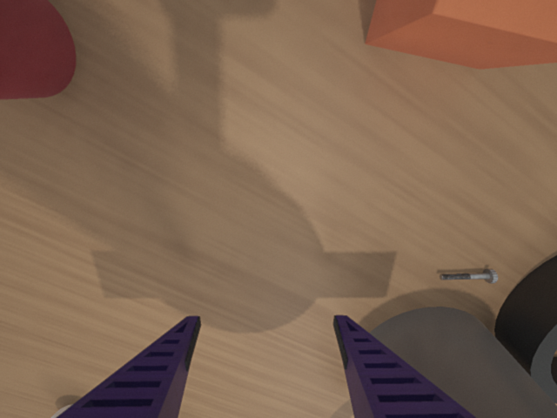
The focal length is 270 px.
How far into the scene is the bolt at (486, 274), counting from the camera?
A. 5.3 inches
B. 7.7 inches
A.

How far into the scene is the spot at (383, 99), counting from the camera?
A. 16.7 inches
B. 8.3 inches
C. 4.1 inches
C.

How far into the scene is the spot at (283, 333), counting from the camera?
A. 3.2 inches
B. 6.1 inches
B.

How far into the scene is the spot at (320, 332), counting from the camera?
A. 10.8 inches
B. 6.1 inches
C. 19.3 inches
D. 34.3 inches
B.

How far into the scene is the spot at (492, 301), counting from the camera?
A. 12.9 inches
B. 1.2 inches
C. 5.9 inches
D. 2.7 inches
C.

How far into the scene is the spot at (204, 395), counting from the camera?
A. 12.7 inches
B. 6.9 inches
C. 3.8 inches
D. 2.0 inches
B.

